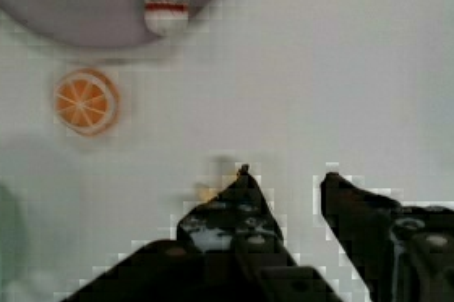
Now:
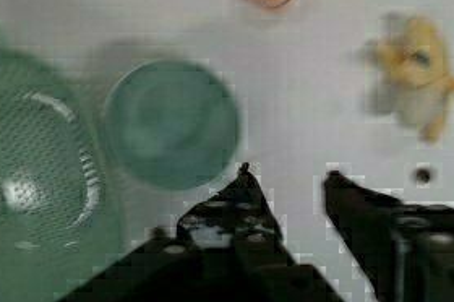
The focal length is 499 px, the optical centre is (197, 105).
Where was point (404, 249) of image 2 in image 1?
on the gripper
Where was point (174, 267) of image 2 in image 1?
on the gripper
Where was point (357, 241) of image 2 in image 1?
on the gripper
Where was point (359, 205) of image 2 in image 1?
on the gripper
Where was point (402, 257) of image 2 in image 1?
on the gripper
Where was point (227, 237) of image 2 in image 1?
on the gripper
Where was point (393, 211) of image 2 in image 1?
on the gripper
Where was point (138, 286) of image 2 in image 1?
on the gripper
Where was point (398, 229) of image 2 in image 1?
on the gripper
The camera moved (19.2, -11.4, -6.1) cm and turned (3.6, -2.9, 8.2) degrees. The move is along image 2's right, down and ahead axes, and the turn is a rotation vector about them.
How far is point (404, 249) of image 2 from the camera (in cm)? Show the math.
Same point in image 1: it moves with the camera, so can't triangulate
Estimated depth ≈ 12.3 cm
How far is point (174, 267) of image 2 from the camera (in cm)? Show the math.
Same point in image 1: it moves with the camera, so can't triangulate
Estimated depth ≈ 10.1 cm
